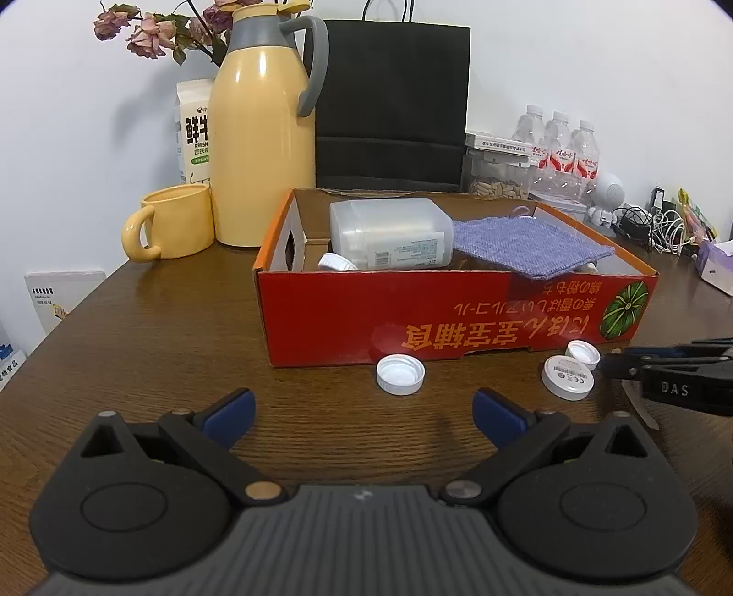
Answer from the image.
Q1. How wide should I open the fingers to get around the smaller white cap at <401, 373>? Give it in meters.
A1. Approximately 0.030 m.

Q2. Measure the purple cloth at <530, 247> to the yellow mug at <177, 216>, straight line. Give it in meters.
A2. Roughly 0.373 m in a straight line.

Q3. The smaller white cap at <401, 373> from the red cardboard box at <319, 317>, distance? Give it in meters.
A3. My estimate is 0.061 m.

